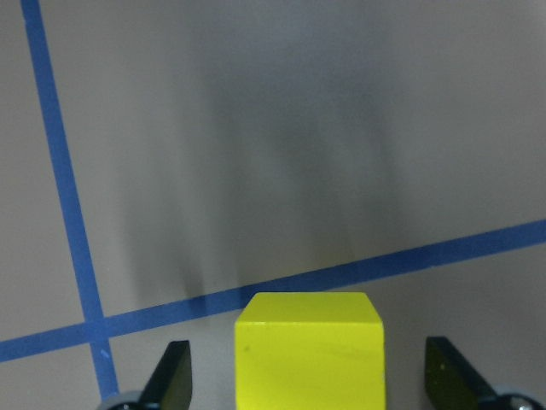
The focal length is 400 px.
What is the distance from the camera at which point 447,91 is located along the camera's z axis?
180 millimetres

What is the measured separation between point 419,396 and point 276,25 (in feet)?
0.601

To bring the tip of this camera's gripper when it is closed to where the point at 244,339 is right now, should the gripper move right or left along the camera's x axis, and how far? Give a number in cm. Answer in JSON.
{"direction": "left", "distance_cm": 2.3}

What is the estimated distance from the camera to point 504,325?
0.174 metres

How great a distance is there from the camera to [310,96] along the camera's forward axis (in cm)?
18.6

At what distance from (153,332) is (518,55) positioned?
0.211 meters

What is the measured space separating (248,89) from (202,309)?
0.107 m

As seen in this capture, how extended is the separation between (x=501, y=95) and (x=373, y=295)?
107mm

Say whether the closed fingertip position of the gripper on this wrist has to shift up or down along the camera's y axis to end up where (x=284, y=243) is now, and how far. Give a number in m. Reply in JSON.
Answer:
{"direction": "up", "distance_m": 0.040}

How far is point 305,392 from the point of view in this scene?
0.128 meters

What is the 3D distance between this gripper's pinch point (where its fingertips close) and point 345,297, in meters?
0.027

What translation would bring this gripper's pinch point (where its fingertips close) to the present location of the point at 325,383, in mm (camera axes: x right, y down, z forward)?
(4, 0, -33)

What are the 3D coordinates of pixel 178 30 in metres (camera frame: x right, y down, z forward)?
(-0.047, -0.086, 0.193)

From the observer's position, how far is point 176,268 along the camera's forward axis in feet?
0.620

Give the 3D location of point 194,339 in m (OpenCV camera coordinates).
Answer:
(-0.038, 0.063, 0.187)

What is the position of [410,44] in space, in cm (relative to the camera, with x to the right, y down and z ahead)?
(6.2, -7.4, 18.2)

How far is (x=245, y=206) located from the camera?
7.36 inches

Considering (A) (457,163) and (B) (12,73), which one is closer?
(A) (457,163)

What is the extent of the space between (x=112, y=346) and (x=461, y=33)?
220 millimetres

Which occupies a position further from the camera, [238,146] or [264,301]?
[238,146]

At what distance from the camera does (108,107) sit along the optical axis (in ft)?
0.638

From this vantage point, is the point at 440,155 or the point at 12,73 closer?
the point at 440,155

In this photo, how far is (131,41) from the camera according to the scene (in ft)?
0.638

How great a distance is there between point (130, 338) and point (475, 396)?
0.490ft

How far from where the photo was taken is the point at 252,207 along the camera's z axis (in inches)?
7.35
